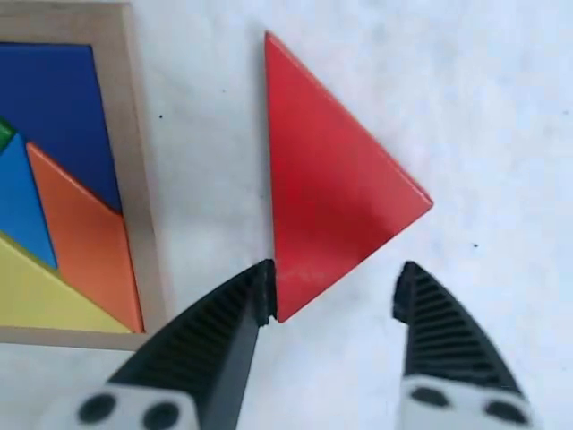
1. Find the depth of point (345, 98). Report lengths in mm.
I'd say 118 millimetres.
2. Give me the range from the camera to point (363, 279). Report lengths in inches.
Roughly 5.8 inches.
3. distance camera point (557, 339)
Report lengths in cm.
Somewhere near 15.4 centimetres.
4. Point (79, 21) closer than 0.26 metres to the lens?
yes
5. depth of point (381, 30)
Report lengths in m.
Maybe 0.110 metres.
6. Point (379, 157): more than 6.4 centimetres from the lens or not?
yes
